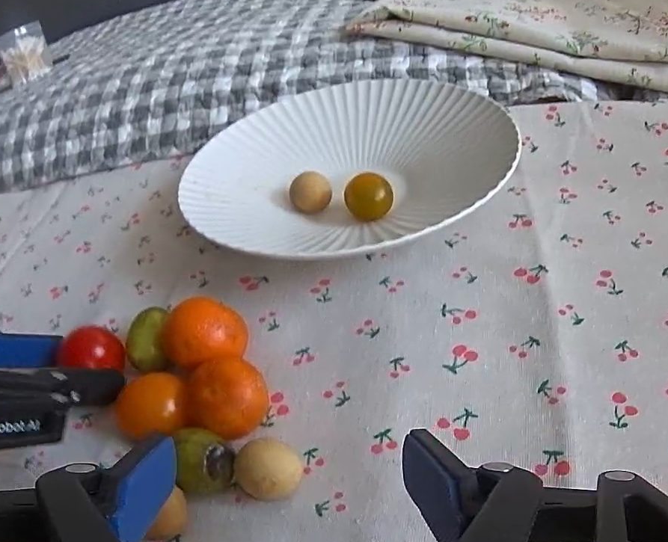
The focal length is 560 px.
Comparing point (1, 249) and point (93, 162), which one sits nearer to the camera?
point (1, 249)

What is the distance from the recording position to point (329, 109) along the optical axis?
41.9cm

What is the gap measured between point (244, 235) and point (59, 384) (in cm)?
13.2

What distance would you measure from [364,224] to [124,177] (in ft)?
0.829

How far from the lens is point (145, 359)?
27.1 cm

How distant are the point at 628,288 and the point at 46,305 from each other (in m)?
0.366

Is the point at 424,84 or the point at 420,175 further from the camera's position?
the point at 424,84

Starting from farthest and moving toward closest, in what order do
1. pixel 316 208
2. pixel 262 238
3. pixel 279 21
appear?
pixel 279 21 > pixel 316 208 > pixel 262 238

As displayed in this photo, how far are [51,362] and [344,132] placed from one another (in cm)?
26.0

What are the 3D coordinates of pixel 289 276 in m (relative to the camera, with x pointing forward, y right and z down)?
(0.324, -0.026, 0.003)

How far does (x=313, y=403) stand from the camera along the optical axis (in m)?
0.248

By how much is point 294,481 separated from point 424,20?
0.387 meters

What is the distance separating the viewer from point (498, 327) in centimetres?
26.1

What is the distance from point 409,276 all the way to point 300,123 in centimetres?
17.4

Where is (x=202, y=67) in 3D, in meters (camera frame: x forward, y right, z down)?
(0.492, -0.120, -0.193)

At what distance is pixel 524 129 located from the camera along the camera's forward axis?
0.376m

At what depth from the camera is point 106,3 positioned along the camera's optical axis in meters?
0.905

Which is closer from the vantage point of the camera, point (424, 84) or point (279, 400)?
point (279, 400)

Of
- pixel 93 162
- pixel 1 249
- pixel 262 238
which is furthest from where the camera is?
pixel 93 162

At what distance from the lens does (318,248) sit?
0.296 metres

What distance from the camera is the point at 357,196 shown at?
33.1 centimetres

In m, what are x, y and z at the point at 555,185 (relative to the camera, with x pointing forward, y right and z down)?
(0.341, 0.144, -0.057)

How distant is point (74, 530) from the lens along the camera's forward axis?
6.7cm
